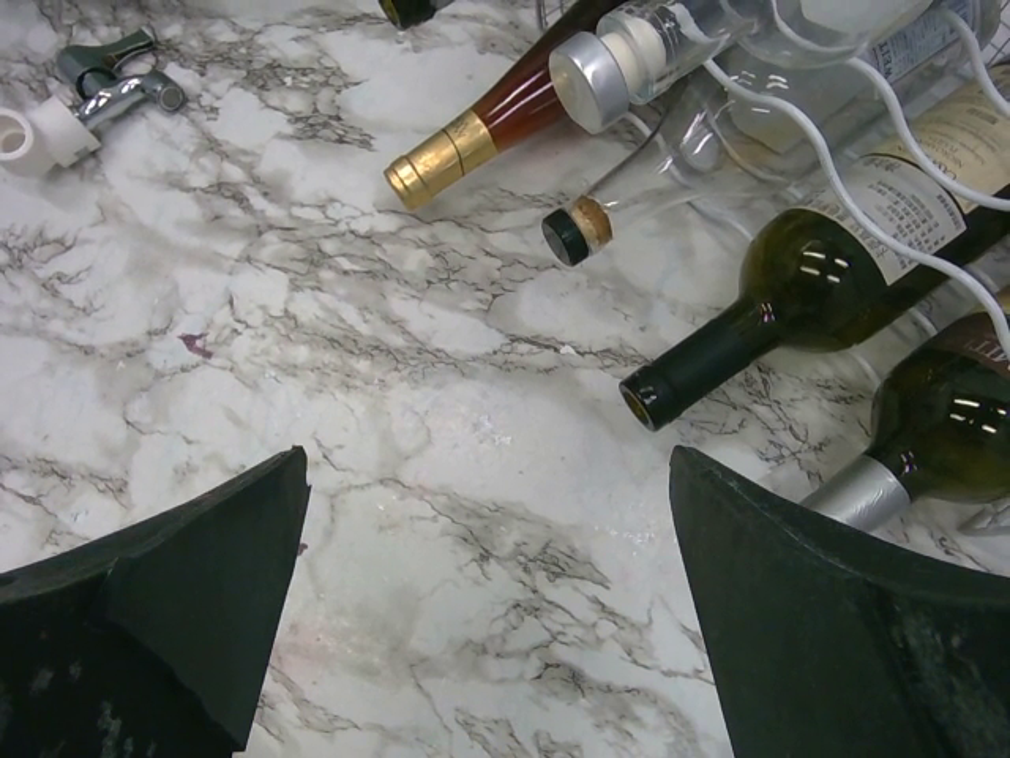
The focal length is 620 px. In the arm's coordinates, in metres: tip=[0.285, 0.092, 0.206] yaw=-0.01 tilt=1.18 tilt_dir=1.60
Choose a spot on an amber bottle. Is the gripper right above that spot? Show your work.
Amber bottle: at (521, 106)
Spot straight below the gripper: (541, 529)
Error right in the picture ≈ 0.000 m
Error up in the picture ≈ 0.227 m
Picture right, in the arm's axes = (cos(yaw), sin(yaw)) = (cos(-0.01), sin(-0.01)) = (1.000, -0.010)
Picture up, in the arm's axes = (-sin(yaw), cos(yaw)) = (0.010, 1.000)
Move = error right × picture right + error up × picture up = 0.000 × (1.000, -0.010) + 0.227 × (0.010, 1.000) = (0.002, 0.227) m
Goal = tip + move = (0.285, 0.092) + (0.002, 0.227) = (0.287, 0.319) m
Distance to move = √(0.002² + 0.227²) = 0.227 m
Lined up (within 0.02 m)? 0.227 ≥ 0.02, so no
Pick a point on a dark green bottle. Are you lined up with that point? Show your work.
Dark green bottle: at (822, 288)
Spot straight below the gripper: (541, 529)
Error right in the picture ≈ 0.137 m
Error up in the picture ≈ 0.098 m
Picture right, in the arm's axes = (cos(yaw), sin(yaw)) = (cos(-0.01), sin(-0.01)) = (1.000, -0.010)
Picture up, in the arm's axes = (-sin(yaw), cos(yaw)) = (0.010, 1.000)
Move = error right × picture right + error up × picture up = 0.137 × (1.000, -0.010) + 0.098 × (0.010, 1.000) = (0.138, 0.097) m
Goal = tip + move = (0.285, 0.092) + (0.138, 0.097) = (0.423, 0.189) m
Distance to move = √(0.138² + 0.097²) = 0.169 m
Lined up (within 0.02 m)? 0.169 ≥ 0.02, so no
